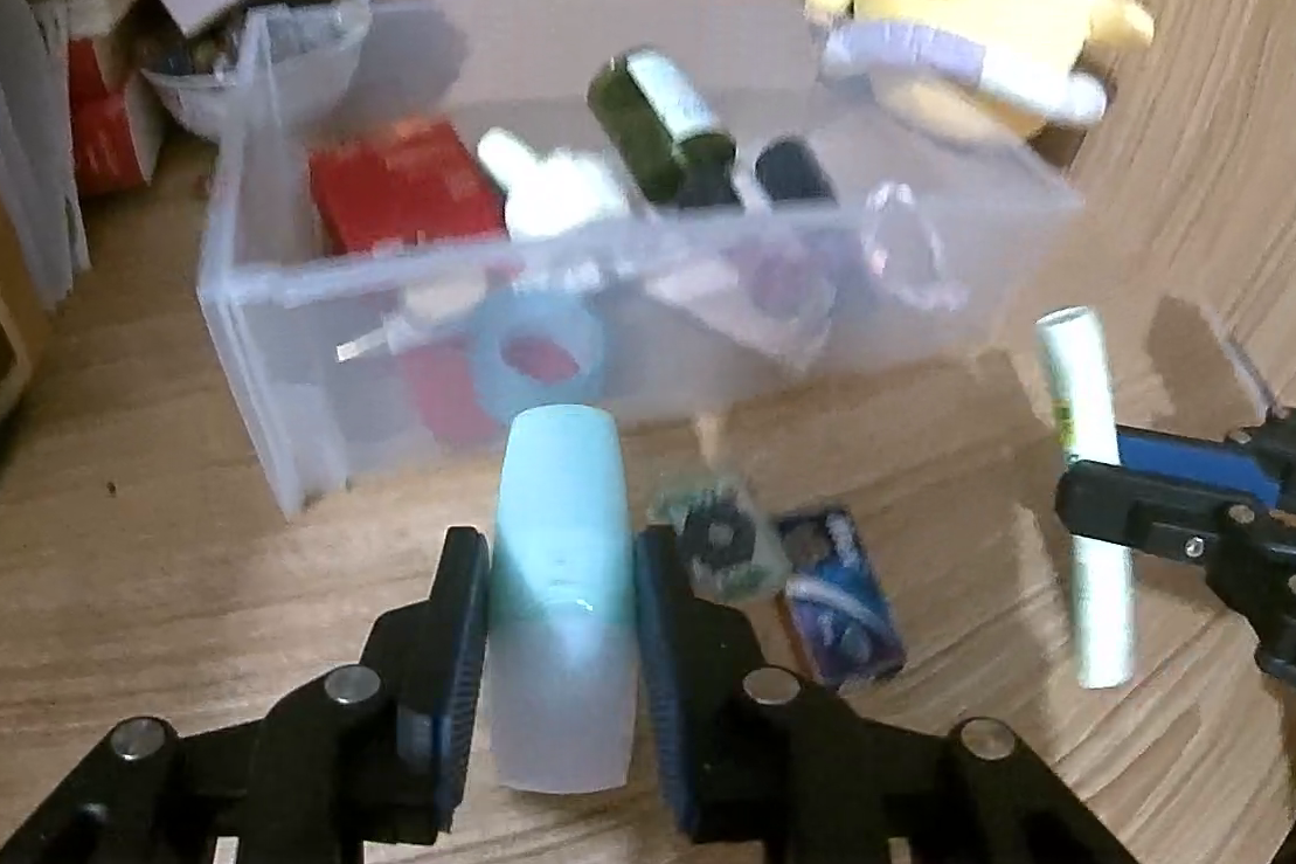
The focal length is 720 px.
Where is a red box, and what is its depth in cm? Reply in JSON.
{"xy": [408, 187], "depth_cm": 23.5}
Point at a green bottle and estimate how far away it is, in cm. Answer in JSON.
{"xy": [660, 123], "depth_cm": 24.8}
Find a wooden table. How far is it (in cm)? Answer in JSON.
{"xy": [97, 663], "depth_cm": 14.0}
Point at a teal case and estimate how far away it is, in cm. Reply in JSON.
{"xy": [560, 594], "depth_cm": 11.2}
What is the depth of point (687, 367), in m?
0.192
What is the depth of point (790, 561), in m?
0.171
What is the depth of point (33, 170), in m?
0.192
